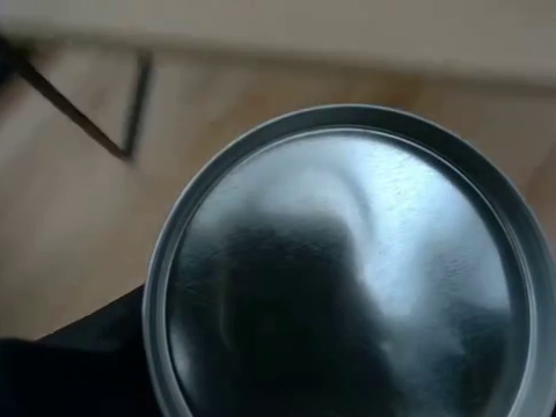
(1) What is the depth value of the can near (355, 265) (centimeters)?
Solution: 6.2 centimeters.
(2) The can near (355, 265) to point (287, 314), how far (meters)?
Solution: 0.014 meters.
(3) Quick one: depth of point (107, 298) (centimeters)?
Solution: 26.8 centimeters.
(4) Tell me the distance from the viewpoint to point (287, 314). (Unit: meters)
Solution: 0.061 meters.
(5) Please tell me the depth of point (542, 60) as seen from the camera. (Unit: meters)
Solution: 0.143 meters.
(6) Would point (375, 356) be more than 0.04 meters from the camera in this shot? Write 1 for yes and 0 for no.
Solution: 1
